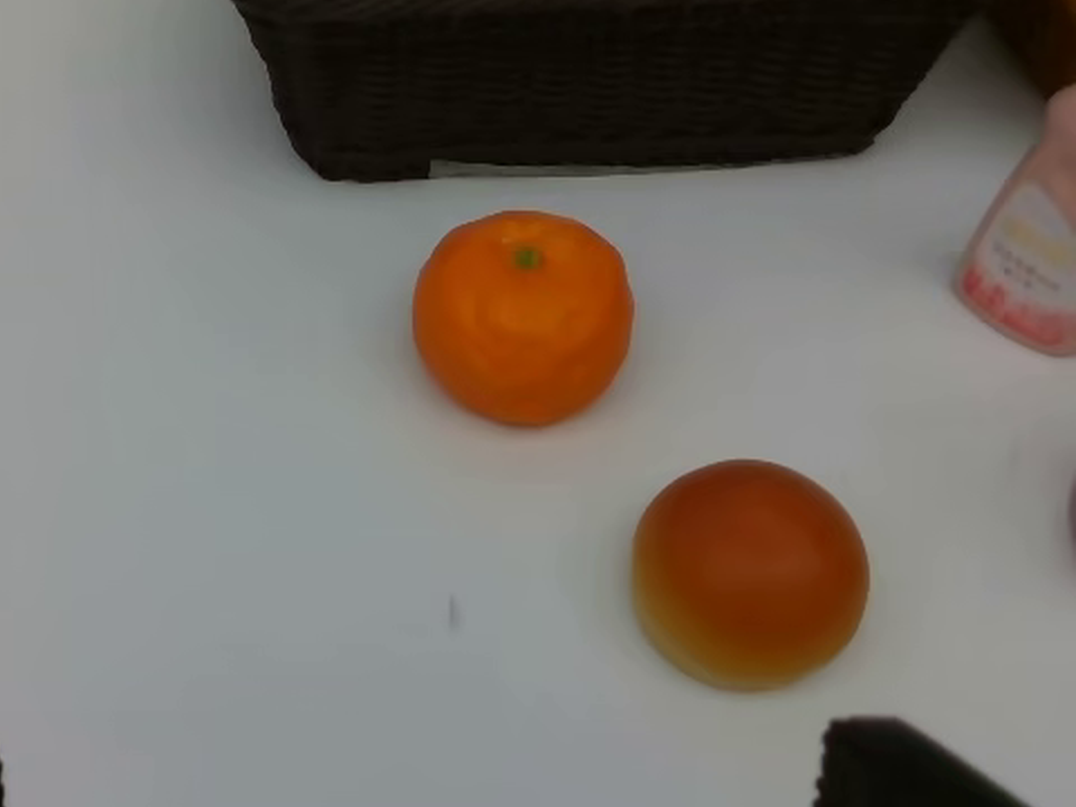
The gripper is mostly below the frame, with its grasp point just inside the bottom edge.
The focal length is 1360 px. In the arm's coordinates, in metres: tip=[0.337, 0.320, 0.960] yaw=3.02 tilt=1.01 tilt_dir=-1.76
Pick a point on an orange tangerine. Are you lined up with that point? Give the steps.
Orange tangerine: at (525, 317)
Where the gripper would land, going straight down: below the picture
Offset right in the picture ≈ 0.065 m
Offset up in the picture ≈ 0.218 m
Picture right, in the arm's axes = (cos(yaw), sin(yaw)) = (cos(3.02), sin(3.02)) = (-0.993, 0.121)
Picture up, in the arm's axes = (-sin(yaw), cos(yaw)) = (-0.121, -0.993)
Move = offset right × picture right + offset up × picture up = 0.065 × (-0.993, 0.121) + 0.218 × (-0.121, -0.993) = (-0.091, -0.209) m
Goal = tip + move = (0.337, 0.320) + (-0.091, -0.209) = (0.246, 0.111) m
Length of the move = √((-0.091)² + (-0.209)²) = 0.228 m
Lined up (within 0.02 m)? 0.228 ≥ 0.02, so no
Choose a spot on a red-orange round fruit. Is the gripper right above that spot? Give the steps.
Red-orange round fruit: at (754, 572)
Where the gripper would land, going straight down: below the picture
Offset right in the picture ≈ 0.116 m
Offset up in the picture ≈ 0.127 m
Picture right, in the arm's axes = (cos(yaw), sin(yaw)) = (cos(3.02), sin(3.02)) = (-0.993, 0.121)
Picture up, in the arm's axes = (-sin(yaw), cos(yaw)) = (-0.121, -0.993)
Move = offset right × picture right + offset up × picture up = 0.116 × (-0.993, 0.121) + 0.127 × (-0.121, -0.993) = (-0.131, -0.112) m
Goal = tip + move = (0.337, 0.320) + (-0.131, -0.112) = (0.206, 0.208) m
Length of the move = √((-0.131)² + (-0.112)²) = 0.172 m
Lined up (within 0.02 m)? 0.172 ≥ 0.02, so no
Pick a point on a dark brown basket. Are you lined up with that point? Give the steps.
Dark brown basket: at (604, 63)
Where the gripper would land, going straight down: below the picture
Offset right in the picture ≈ 0.095 m
Offset up in the picture ≈ 0.318 m
Picture right, in the arm's axes = (cos(yaw), sin(yaw)) = (cos(3.02), sin(3.02)) = (-0.993, 0.121)
Picture up, in the arm's axes = (-sin(yaw), cos(yaw)) = (-0.121, -0.993)
Move = offset right × picture right + offset up × picture up = 0.095 × (-0.993, 0.121) + 0.318 × (-0.121, -0.993) = (-0.133, -0.304) m
Goal = tip + move = (0.337, 0.320) + (-0.133, -0.304) = (0.204, 0.016) m
Length of the move = √((-0.133)² + (-0.304)²) = 0.332 m
Lined up (within 0.02 m)? 0.332 ≥ 0.02, so no
